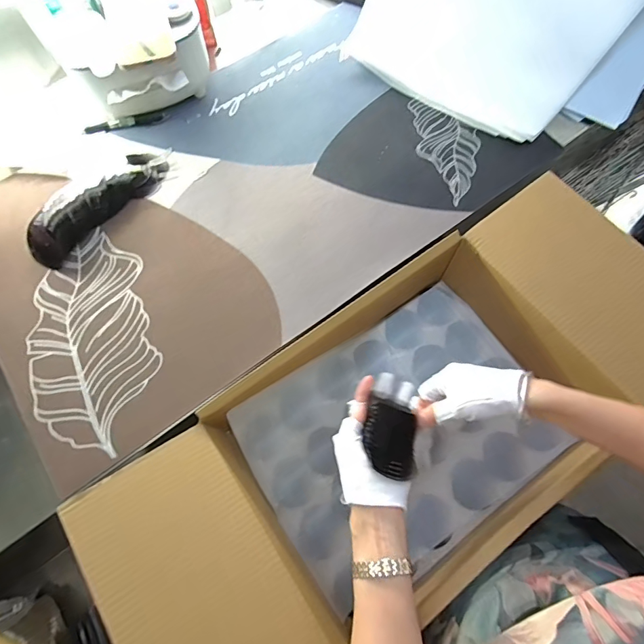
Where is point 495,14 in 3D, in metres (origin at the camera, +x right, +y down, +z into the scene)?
(0.306, -0.543, 0.741)

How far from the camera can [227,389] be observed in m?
0.502

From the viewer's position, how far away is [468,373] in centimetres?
45.6

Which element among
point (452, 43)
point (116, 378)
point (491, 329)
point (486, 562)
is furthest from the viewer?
point (452, 43)

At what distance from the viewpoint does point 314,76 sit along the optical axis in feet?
2.277

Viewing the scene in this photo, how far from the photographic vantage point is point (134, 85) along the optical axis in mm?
617

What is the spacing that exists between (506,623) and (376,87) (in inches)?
27.70

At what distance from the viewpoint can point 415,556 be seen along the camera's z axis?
534 mm

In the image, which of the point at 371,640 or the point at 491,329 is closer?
the point at 371,640

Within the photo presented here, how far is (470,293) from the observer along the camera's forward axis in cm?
62.8

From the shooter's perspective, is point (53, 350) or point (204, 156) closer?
point (53, 350)

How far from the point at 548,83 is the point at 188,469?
2.594ft

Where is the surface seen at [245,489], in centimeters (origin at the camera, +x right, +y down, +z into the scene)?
(-8.6, 19.0, 47.5)

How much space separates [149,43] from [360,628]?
884 mm

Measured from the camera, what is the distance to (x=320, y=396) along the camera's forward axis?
614mm

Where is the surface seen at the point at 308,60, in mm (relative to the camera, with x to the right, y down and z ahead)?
(-22, -443, 711)

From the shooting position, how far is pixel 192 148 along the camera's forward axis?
64.9 centimetres

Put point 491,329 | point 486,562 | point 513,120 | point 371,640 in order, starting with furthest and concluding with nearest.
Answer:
point 513,120 → point 491,329 → point 486,562 → point 371,640

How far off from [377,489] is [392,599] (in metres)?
0.093

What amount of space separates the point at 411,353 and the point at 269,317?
238 millimetres

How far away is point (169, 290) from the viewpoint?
1.799ft

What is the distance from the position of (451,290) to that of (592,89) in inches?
13.84

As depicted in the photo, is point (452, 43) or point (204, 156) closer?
point (204, 156)
